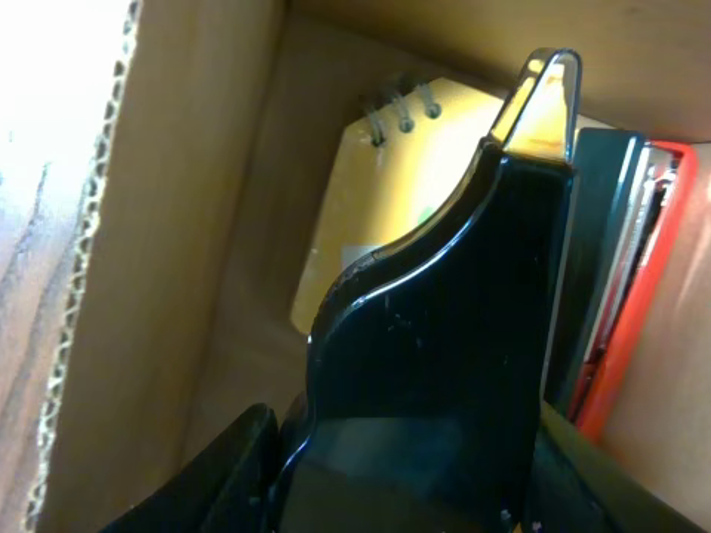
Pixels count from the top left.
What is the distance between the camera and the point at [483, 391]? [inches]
2.8
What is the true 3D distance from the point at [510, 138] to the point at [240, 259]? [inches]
3.8
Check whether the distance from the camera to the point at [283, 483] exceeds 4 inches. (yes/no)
No.
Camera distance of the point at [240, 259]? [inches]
5.6
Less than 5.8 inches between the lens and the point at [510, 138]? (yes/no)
Yes.
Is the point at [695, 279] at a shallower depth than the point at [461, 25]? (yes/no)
No.
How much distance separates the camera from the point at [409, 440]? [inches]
2.9
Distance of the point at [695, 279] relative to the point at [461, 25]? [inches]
3.8
